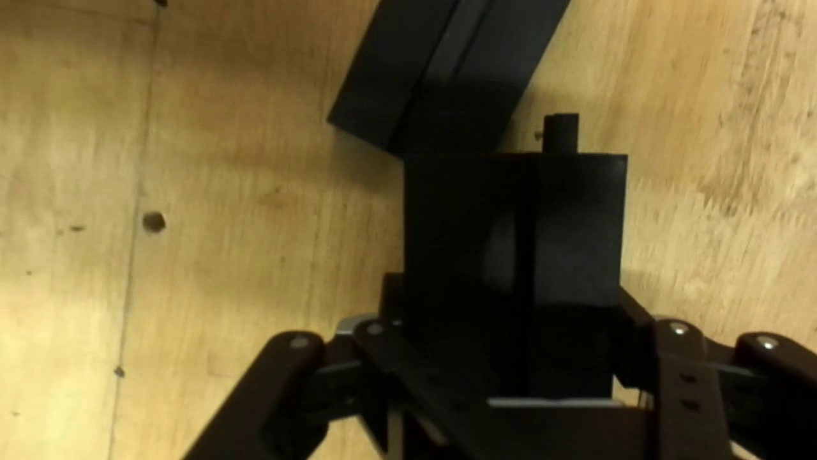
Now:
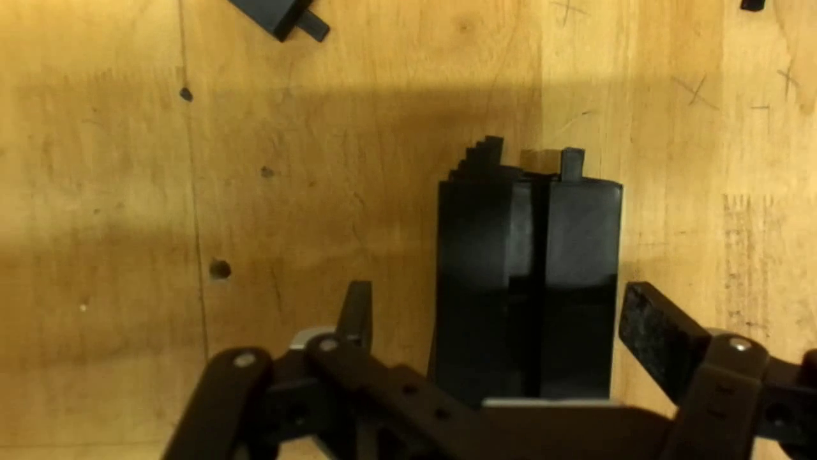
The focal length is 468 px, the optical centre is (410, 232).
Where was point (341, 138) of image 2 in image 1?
out of view
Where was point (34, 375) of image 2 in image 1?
out of view
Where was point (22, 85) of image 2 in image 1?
out of view
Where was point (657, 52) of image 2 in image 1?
out of view
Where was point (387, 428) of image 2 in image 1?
on the gripper
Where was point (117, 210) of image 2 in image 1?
out of view
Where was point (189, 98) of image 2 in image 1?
out of view
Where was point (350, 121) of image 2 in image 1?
out of view
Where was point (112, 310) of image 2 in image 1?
out of view
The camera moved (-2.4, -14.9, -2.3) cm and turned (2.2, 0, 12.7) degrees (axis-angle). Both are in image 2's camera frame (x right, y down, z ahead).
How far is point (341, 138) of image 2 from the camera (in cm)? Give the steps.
Same point in image 1: out of view, so can't triangulate
Depth by eye ~ 20.5 cm
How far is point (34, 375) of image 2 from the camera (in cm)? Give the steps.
Same point in image 1: out of view, so can't triangulate
Depth by eye ~ 21.6 cm
